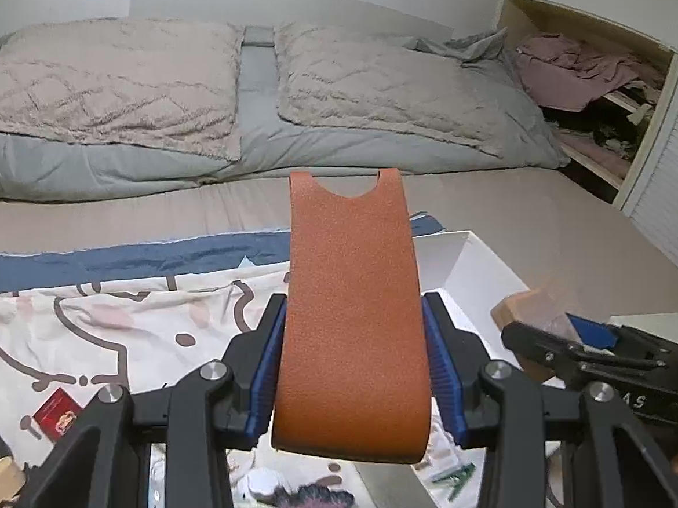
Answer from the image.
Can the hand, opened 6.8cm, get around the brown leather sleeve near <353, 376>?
yes
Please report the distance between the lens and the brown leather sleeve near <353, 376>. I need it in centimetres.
From the lens, the brown leather sleeve near <353, 376> is about 9.4cm away.
